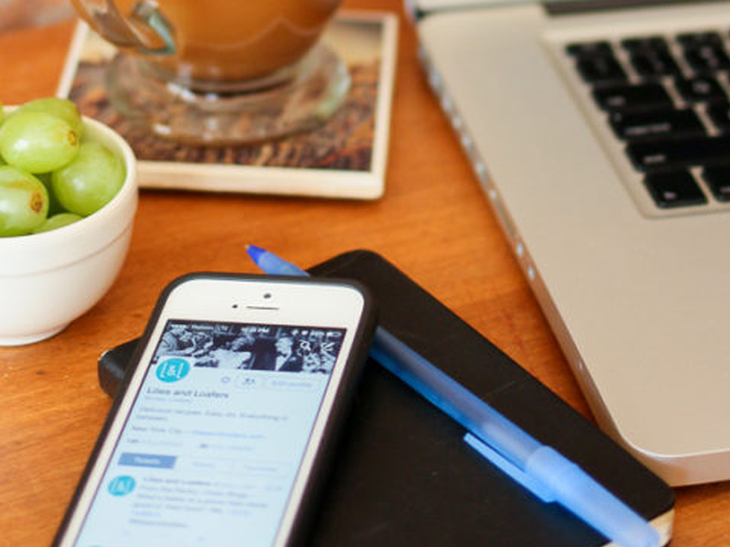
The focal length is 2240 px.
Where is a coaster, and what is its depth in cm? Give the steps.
Position in the image: (279, 159)
Edges: (64, 96), (389, 121)
Span in pixels = √((389 − 64)² + (121 − 96)²) = 326 px
True span ≈ 10.3 cm
Depth = focal length × true span / span in pixels = 2240 × 10.3 / 326 = 70.8 cm
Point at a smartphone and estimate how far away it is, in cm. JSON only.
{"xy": [208, 473], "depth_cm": 54.9}
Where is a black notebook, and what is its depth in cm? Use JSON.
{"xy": [444, 494], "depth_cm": 55.5}
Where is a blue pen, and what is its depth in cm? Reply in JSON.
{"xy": [500, 438], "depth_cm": 56.6}
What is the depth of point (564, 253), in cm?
63.5
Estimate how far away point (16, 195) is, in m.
0.602
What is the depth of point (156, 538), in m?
0.533
